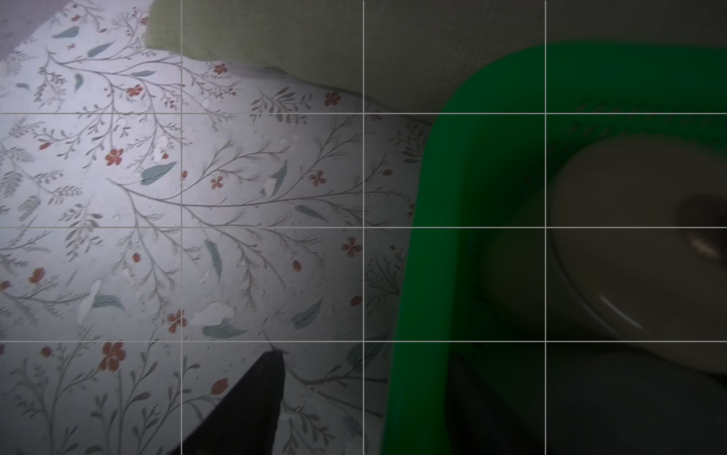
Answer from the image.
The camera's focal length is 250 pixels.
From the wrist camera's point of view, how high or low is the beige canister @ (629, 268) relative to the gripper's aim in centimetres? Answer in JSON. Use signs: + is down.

{"down_cm": -3.9}

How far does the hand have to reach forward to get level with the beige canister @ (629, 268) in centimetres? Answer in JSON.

{"value_cm": 0.5}

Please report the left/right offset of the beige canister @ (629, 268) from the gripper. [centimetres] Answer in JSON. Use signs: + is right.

{"right_cm": 8.6}

